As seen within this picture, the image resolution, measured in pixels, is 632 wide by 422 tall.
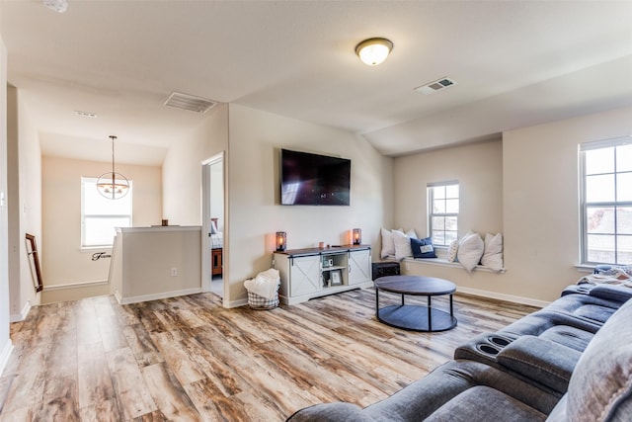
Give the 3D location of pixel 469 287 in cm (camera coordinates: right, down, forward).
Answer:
(236, 117, 480)

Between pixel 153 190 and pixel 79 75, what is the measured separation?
14.0 ft

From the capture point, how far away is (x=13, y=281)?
3572 millimetres

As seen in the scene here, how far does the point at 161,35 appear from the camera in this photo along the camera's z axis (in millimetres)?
2568

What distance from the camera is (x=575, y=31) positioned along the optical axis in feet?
8.29

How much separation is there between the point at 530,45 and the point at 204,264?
16.0 feet

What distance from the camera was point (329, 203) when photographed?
5.13m

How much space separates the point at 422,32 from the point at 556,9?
92 centimetres

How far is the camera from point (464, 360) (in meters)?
1.54

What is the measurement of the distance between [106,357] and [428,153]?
5447 mm

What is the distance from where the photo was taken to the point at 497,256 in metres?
4.54

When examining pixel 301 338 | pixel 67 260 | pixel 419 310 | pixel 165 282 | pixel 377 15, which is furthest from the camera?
pixel 67 260

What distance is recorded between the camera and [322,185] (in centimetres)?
504

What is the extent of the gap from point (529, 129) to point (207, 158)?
4540 mm

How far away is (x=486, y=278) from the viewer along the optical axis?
4617 millimetres

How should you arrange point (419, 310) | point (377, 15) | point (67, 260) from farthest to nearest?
point (67, 260)
point (419, 310)
point (377, 15)

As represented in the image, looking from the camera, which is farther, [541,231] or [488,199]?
[488,199]

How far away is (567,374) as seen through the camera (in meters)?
1.17

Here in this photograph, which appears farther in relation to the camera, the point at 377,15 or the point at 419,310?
the point at 419,310

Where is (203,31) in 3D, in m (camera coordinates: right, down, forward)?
(-0.90, -1.45, 2.53)

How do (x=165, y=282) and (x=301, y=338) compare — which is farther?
(x=165, y=282)

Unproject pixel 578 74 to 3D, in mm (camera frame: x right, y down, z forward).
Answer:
(2737, -1423, 3268)

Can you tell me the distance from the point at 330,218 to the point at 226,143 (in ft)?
6.73
